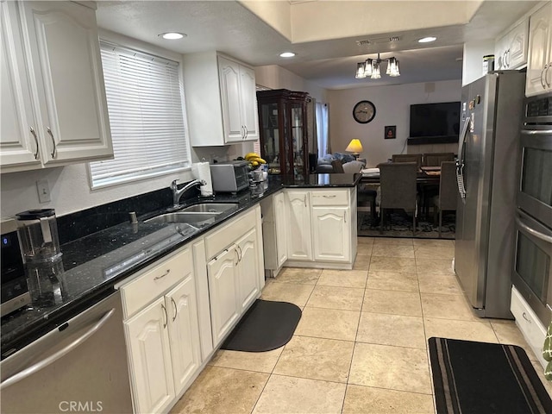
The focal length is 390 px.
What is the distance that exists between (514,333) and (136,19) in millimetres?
3138

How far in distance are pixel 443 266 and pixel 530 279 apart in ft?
5.04

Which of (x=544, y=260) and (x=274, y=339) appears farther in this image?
(x=274, y=339)

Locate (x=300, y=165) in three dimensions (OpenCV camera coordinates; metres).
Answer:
(0.37, -0.62, 5.84)

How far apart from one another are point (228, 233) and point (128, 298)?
40.3 inches

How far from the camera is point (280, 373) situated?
2.33 m

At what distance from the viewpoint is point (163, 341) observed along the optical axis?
6.11 ft

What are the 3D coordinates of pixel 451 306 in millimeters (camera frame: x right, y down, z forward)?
(1376, 781, 3076)

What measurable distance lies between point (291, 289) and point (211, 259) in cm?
135

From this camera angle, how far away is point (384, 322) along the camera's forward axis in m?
2.88

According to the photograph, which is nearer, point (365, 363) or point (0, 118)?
point (0, 118)

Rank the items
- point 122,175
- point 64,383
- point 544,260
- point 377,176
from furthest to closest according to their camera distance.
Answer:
point 377,176 > point 122,175 > point 544,260 > point 64,383

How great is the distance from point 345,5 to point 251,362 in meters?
2.73

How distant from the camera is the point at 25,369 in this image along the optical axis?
3.90 feet

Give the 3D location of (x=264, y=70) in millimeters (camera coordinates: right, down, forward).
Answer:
(-165, -1939, 5566)

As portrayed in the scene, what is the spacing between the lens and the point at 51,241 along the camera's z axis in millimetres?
1806

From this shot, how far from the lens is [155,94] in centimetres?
302

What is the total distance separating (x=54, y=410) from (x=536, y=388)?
2.30 metres

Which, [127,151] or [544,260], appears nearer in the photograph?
[544,260]

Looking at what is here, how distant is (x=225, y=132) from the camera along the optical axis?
11.3 ft

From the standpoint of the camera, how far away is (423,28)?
2.96 metres

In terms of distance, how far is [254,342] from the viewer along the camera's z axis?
2660 mm

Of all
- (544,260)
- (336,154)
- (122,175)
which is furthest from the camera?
(336,154)
